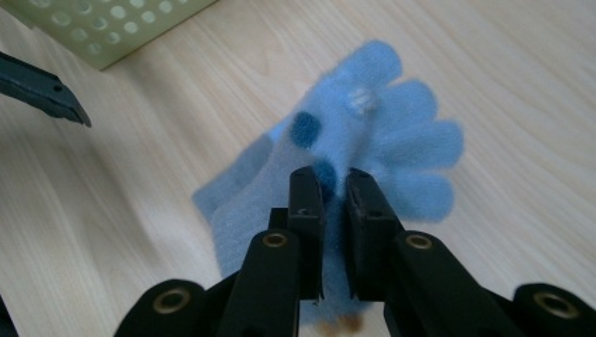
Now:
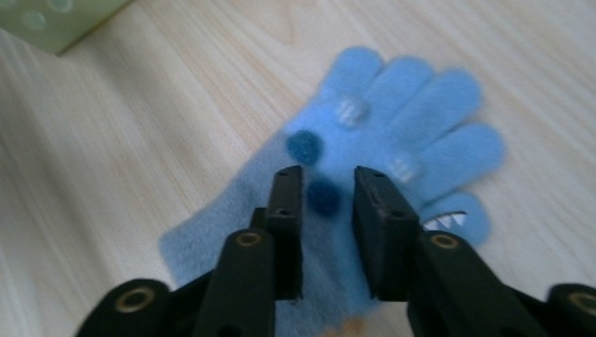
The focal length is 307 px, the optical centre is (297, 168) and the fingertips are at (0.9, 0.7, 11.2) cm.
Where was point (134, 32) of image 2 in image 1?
[158, 59]
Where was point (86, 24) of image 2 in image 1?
[125, 51]
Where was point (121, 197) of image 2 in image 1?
[148, 168]
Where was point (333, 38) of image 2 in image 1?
[294, 73]
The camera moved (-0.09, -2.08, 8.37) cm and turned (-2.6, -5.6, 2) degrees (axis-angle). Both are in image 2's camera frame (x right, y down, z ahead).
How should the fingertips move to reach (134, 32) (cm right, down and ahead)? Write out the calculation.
Match in image 1: (158, 59)
Lens distortion: small
With the camera's turn undone = (158, 59) rotated by (2.6, 5.6, -2) degrees = (187, 52)
Parallax in x = 187 - 134 = 53 px
Pixels from centre = 187 - 297 = -110 px
Depth = (focal length * move right - pixels from centre * move ahead) / parallax = (307 * (-0.09) - (-110) * 8.37) / 53 = (-27.63 - (-920.7)) / 53 = 893.07 / 53 = 16.9 cm
Right of the camera = (x - centre x) * depth / focal length = (134 - 297) * 16.9 / 307 = -9.0 cm
Down from the camera = (y - centre y) * depth / focal length = (32 - 168) * 16.9 / 307 = -7.5 cm
From the fingertips = (right, down, depth) - fingertips = (-9.0, -7.5, 16.9) - (0.9, 0.7, 11.2) = (-9.9, -8.2, 5.7) cm
Between the fingers? no
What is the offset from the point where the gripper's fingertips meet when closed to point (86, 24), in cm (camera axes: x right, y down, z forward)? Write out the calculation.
Match in image 1: (125, 51)
Lens distortion: small
With the camera's turn undone = (125, 51) rotated by (2.6, 5.6, -2) degrees = (156, 46)
Parallax in x = 156 - 86 = 70 px
Pixels from centre = 156 - 297 = -141 px
Depth = (focal length * move right - pixels from centre * move ahead) / parallax = (307 * (-0.09) - (-141) * 8.37) / 70 = (-27.63 - (-1180.17)) / 70 = 1152.54 / 70 = 16.5 cm
Right of the camera ≈ -11.5 cm
Down from the camera ≈ -7.8 cm
From the fingertips = (right, down, depth) - fingertips = (-11.5, -7.8, 16.5) - (0.9, 0.7, 11.2) = (-12.4, -8.5, 5.3) cm
Between the fingers? no
